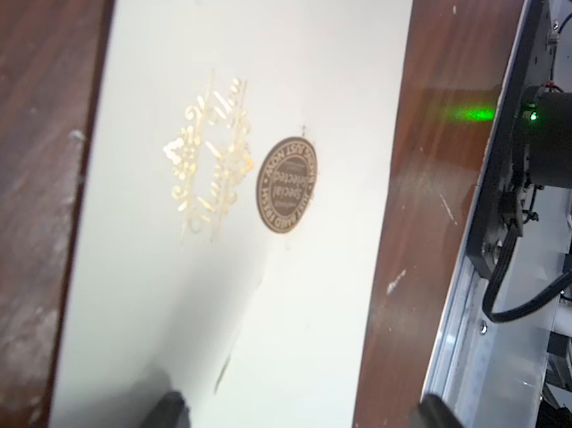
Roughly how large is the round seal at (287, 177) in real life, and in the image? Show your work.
Actual size: about 2.5 cm
Edges: (274, 231), (297, 137)
Apparent size = sqrt((297 - 274)^2 + (231 - 137)^2) = 97 px
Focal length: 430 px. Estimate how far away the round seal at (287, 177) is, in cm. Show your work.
Depth = focal length * actual size / apparent size = 430 * 2.5 / 97 = 11.1 cm
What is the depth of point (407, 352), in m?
0.204
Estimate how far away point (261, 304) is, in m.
0.116
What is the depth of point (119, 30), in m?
0.077
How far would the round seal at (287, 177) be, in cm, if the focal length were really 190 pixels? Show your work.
Depth = focal length * actual size / apparent size = 190 * 2.5 / 97 = 4.9 cm
